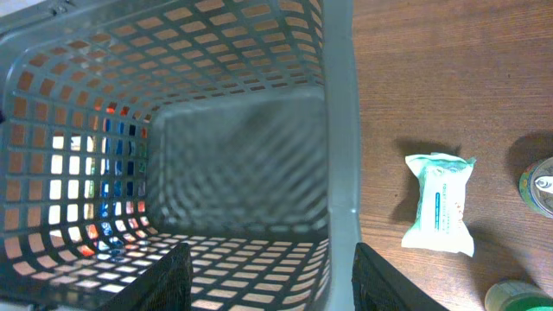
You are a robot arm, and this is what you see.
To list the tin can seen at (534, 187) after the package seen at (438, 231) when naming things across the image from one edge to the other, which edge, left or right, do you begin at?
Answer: Left
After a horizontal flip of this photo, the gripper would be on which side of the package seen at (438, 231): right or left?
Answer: Right
